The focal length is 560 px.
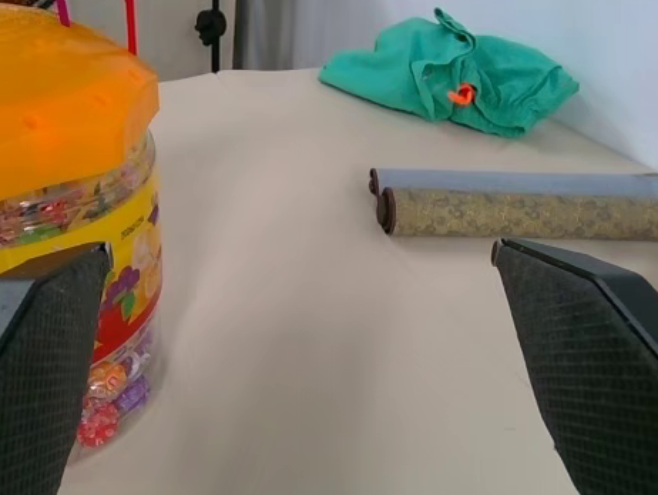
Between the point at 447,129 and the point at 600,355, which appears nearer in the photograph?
the point at 600,355

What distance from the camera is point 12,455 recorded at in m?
0.06

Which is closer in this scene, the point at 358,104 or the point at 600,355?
the point at 600,355

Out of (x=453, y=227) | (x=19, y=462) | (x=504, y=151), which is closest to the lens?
(x=19, y=462)

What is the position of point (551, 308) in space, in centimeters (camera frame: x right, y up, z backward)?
(3.3, -0.9, -8.8)

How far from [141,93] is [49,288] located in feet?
0.55

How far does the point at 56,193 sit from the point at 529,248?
0.16 meters

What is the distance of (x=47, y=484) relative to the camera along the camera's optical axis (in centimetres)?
7.0

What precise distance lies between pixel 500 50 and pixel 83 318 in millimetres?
756

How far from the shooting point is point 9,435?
0.06m

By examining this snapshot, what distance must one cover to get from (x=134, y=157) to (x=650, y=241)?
47.7 centimetres

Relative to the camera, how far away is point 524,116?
69.2 centimetres

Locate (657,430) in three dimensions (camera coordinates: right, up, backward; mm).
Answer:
(37, -20, -66)

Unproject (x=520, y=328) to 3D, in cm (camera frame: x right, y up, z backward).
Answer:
(3.2, -1.4, -9.9)

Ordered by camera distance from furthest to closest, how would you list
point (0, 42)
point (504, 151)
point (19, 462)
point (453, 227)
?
point (504, 151) > point (453, 227) > point (0, 42) > point (19, 462)

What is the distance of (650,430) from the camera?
0.220 feet

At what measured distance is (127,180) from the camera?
21.4 centimetres

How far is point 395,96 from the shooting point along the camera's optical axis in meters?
0.70

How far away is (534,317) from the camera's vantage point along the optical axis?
0.305 feet

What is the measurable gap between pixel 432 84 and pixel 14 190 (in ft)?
1.93

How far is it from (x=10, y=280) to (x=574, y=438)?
0.265ft

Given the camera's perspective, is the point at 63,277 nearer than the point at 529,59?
Yes

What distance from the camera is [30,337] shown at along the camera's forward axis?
66 millimetres
